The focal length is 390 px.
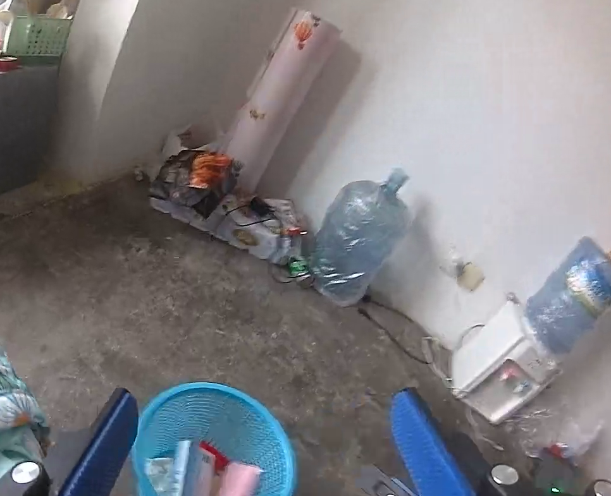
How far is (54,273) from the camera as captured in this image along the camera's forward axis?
2.670 feet

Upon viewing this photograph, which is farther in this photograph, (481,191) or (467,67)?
(481,191)

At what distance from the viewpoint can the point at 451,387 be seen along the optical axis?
1.334m

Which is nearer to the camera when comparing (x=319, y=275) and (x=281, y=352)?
(x=281, y=352)

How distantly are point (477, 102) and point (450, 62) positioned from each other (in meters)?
0.166

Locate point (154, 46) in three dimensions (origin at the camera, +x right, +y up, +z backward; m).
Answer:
(-0.441, 0.640, -1.023)

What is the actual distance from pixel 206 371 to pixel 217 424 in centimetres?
24.6

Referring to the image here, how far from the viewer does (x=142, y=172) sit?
132.4cm

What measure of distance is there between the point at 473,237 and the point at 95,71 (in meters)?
1.387

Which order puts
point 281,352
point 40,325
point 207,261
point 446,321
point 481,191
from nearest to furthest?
point 40,325 < point 281,352 < point 207,261 < point 481,191 < point 446,321

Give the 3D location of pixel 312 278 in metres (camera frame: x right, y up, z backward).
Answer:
(0.025, -0.104, -1.343)

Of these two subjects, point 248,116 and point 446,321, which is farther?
point 446,321

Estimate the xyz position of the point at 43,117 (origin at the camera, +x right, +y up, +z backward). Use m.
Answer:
(-0.741, 0.410, -0.905)

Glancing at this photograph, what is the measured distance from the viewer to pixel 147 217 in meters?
1.177

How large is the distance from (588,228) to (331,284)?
1020mm

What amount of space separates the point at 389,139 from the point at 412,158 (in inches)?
4.19

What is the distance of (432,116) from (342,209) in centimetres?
47.6

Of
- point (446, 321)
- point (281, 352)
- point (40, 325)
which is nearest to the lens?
point (40, 325)

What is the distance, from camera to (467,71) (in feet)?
3.858

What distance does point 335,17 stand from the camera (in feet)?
4.095

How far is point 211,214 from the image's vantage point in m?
1.225

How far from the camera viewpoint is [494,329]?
131.7 cm

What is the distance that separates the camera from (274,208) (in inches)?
54.63
